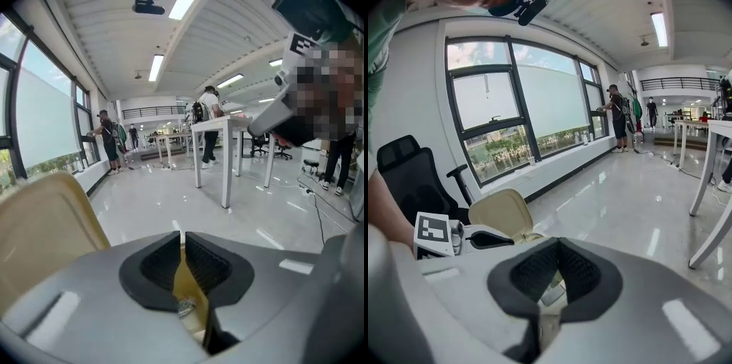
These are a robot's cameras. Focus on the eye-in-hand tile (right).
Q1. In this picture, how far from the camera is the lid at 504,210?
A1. 0.34 metres.

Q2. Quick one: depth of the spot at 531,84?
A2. 1.42 metres.

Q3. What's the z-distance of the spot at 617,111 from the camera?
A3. 2.01 metres.

